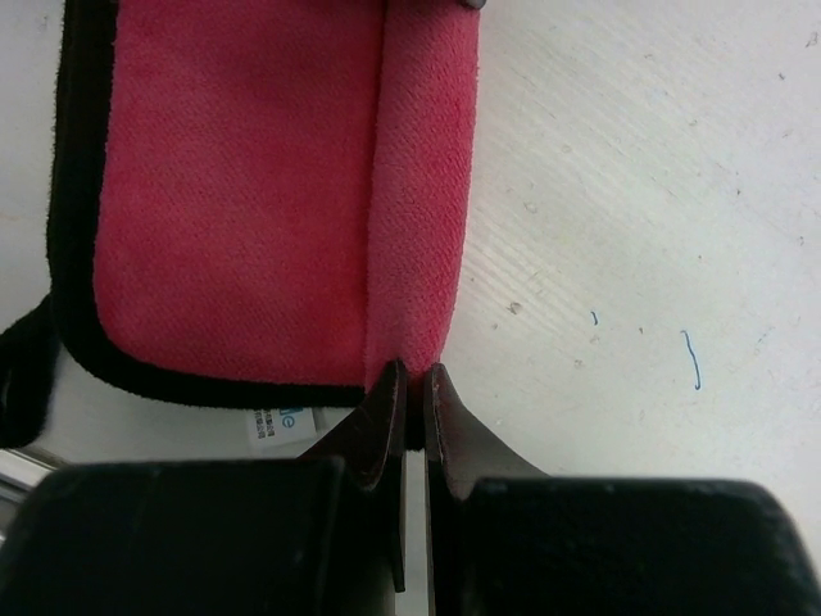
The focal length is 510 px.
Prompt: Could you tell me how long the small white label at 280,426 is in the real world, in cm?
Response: 2.1 cm or so.

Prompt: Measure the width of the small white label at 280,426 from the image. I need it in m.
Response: Around 0.011 m, I'd say.

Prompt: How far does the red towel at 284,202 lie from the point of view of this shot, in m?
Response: Looks like 0.148 m.

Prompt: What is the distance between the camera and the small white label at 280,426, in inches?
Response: The depth is 6.5 in.

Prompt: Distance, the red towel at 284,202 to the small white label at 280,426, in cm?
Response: The distance is about 7.2 cm.

